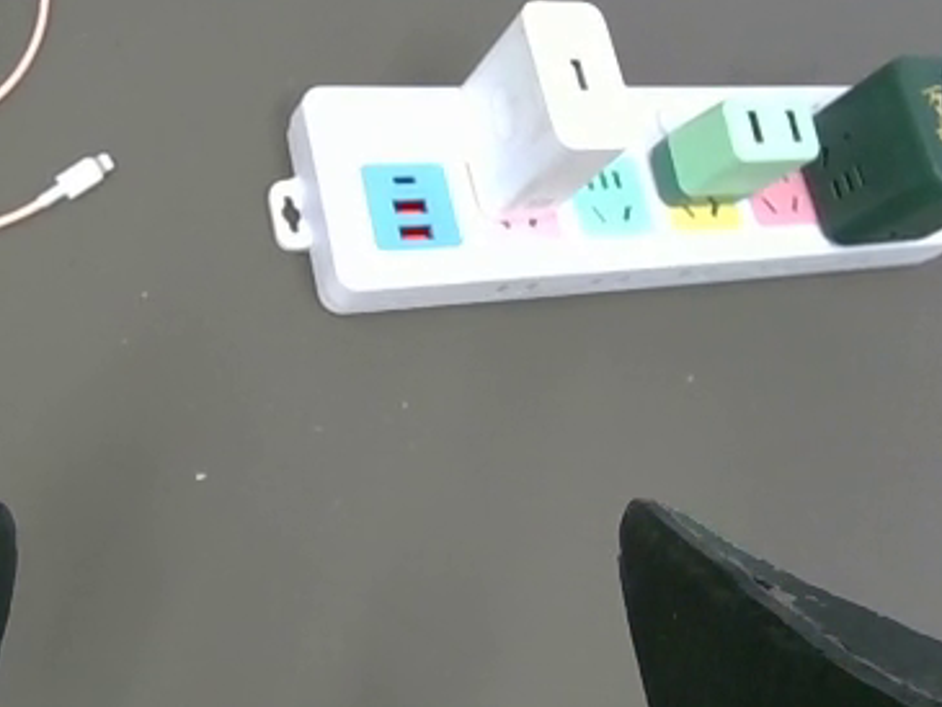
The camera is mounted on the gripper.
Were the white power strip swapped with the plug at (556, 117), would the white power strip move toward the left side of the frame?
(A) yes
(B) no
B
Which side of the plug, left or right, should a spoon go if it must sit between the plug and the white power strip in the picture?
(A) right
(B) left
B
